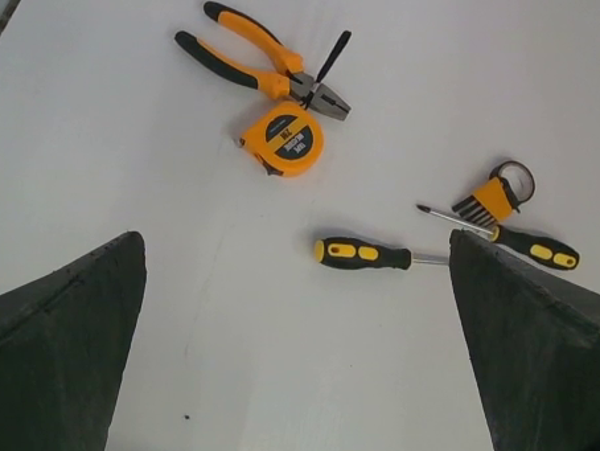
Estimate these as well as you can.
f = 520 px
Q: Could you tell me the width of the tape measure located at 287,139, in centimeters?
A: 5.6 cm
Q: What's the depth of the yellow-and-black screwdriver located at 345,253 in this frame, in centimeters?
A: 40.6 cm
